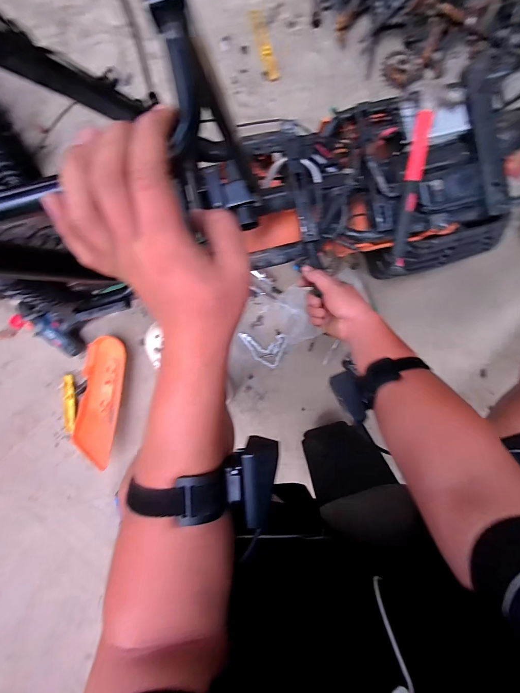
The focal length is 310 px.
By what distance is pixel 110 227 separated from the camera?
0.19m

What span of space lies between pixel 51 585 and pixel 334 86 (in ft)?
5.09

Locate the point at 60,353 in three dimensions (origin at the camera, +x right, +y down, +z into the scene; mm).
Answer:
(-507, 19, 797)

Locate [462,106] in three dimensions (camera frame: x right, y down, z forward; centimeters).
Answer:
(31.6, -37.4, 48.0)

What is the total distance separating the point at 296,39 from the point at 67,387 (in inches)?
41.24

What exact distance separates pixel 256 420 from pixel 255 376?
0.405ft

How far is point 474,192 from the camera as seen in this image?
0.49 meters

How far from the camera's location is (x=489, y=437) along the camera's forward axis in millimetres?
296

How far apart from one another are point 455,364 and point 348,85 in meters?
0.76

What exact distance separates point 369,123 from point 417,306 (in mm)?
487

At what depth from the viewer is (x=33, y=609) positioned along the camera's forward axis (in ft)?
2.93

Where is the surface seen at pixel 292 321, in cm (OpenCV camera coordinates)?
(8.5, -6.6, 80.5)

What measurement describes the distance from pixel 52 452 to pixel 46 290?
2.050 feet

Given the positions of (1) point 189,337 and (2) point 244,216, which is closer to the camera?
(1) point 189,337

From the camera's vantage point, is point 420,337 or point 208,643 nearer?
point 208,643

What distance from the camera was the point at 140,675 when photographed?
0.651ft

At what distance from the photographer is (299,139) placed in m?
0.49

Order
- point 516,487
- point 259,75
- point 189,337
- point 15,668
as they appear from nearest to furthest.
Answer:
point 189,337 < point 516,487 < point 259,75 < point 15,668

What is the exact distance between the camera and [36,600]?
0.90 metres

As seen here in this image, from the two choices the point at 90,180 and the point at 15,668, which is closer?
the point at 90,180

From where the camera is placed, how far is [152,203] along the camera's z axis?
7.07 inches

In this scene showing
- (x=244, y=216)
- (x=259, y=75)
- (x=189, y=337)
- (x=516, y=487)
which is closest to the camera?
(x=189, y=337)

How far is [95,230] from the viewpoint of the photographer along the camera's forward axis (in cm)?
19.2
